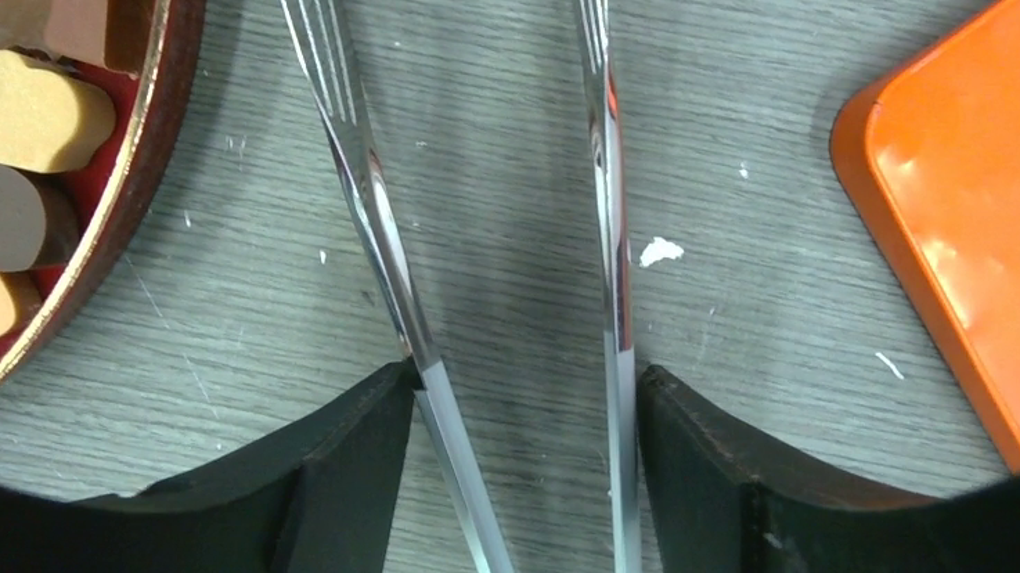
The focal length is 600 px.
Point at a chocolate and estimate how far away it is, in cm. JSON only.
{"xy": [15, 226], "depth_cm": 12.9}
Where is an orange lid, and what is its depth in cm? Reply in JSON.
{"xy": [977, 147], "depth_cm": 13.4}
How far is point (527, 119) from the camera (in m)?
0.14
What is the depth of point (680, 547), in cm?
11.0
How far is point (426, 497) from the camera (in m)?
0.16
